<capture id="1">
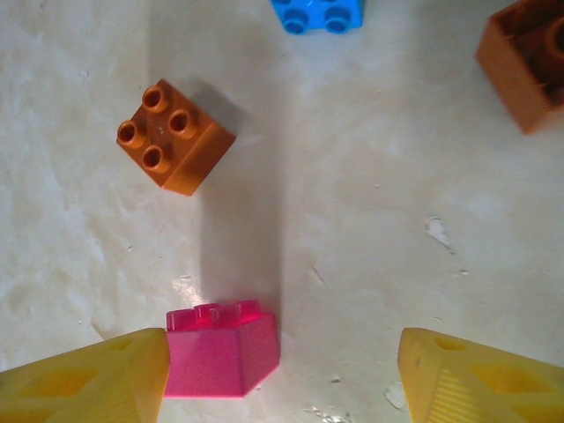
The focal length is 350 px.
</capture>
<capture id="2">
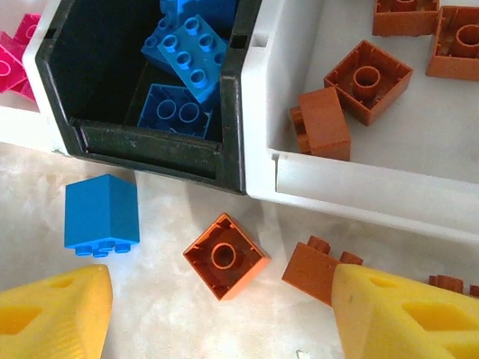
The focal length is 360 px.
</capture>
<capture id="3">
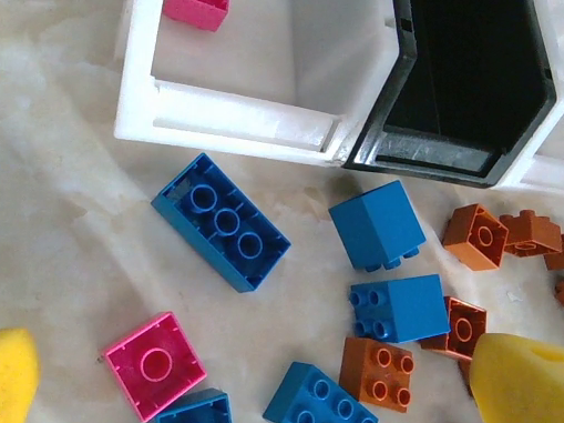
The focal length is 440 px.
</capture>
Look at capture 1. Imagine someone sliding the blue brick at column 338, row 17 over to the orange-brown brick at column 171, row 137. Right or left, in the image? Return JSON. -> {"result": "left"}
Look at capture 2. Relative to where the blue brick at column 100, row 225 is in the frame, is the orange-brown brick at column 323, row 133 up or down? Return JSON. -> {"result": "up"}
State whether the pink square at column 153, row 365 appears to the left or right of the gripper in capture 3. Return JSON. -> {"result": "left"}
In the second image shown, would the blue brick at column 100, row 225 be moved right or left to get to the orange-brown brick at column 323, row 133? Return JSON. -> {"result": "right"}
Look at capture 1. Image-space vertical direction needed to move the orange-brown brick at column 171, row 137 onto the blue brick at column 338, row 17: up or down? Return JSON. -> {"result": "up"}
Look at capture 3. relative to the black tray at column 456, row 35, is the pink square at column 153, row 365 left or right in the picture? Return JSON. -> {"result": "left"}
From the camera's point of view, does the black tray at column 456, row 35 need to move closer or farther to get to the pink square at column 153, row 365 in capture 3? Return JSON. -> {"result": "closer"}
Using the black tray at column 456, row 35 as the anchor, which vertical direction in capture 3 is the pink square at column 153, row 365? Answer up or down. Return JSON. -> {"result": "down"}
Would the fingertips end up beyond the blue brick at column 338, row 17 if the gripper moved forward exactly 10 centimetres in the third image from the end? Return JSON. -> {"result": true}
